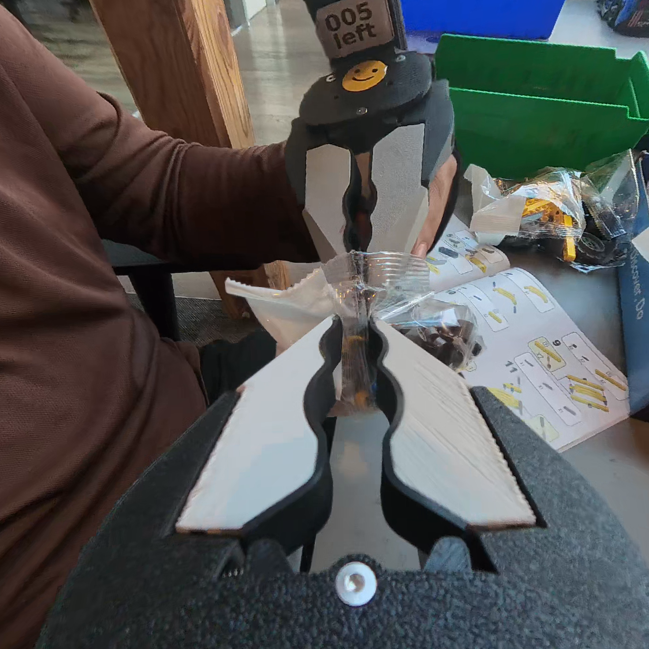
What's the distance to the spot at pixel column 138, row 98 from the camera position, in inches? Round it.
About 32 in
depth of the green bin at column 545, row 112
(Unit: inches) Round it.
About 16 in
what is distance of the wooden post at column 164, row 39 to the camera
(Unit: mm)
About 728 mm
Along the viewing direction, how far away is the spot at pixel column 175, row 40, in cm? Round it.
About 73 cm
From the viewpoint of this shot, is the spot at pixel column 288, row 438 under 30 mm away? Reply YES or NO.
NO
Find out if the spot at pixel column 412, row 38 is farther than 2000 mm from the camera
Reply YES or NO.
NO
